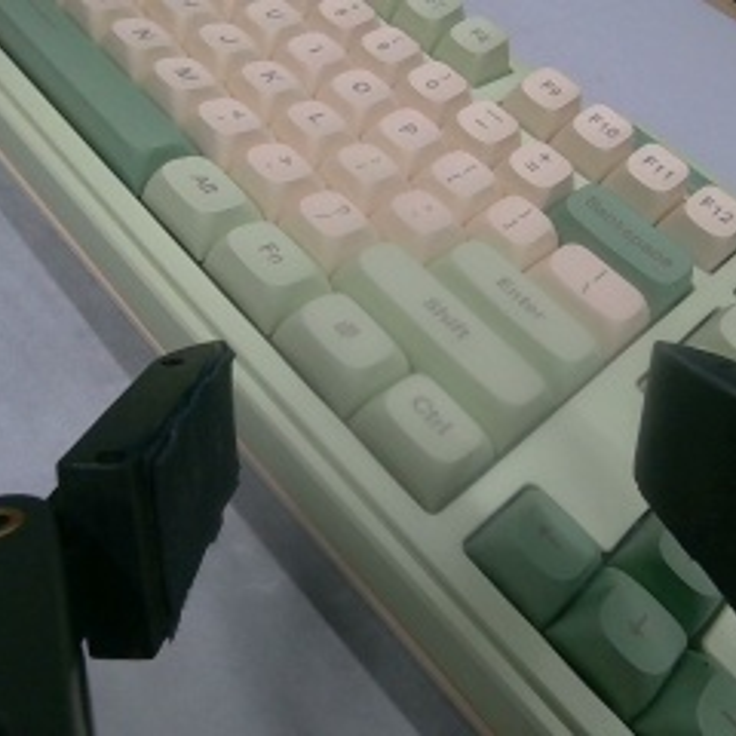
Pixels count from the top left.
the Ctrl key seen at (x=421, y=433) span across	2 centimetres
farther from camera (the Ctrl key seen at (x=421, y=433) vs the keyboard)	the keyboard
